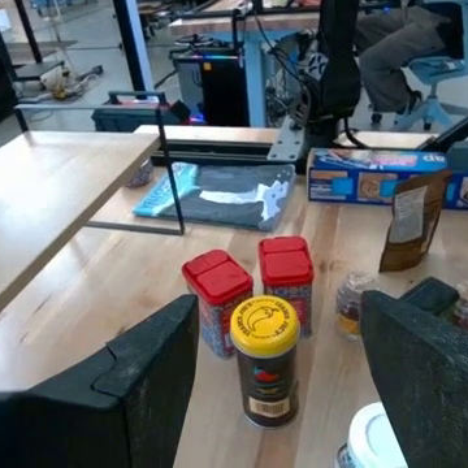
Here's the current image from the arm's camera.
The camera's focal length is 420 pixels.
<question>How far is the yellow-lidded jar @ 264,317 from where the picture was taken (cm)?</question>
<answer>From where the picture was taken, the yellow-lidded jar @ 264,317 is about 30.2cm away.</answer>
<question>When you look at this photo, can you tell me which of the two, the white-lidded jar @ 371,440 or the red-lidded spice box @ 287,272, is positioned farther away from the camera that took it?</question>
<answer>For the white-lidded jar @ 371,440 versus the red-lidded spice box @ 287,272, the deeper object is the red-lidded spice box.</answer>
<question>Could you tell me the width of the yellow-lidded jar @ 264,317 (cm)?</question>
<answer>The yellow-lidded jar @ 264,317 has a width of 4.0cm.</answer>
